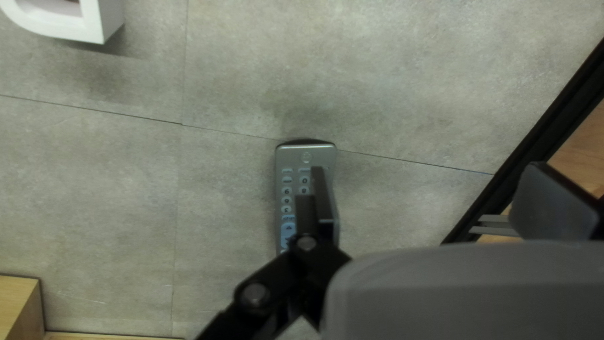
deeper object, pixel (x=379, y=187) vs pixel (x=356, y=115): Pixel (x=379, y=187).
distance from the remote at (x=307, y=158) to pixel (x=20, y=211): 27.0 cm.
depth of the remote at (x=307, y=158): 26.7 cm.
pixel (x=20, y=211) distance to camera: 31.1 cm.
